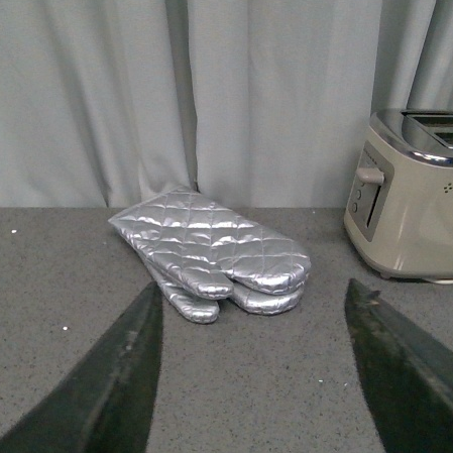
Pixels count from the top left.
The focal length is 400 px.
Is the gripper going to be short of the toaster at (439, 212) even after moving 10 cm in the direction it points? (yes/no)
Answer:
yes
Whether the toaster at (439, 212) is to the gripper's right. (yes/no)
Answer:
yes
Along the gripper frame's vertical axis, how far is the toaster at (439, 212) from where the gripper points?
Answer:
15.9 cm down
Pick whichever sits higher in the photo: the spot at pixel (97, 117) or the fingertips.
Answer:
the spot at pixel (97, 117)
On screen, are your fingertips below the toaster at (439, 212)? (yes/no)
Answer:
yes
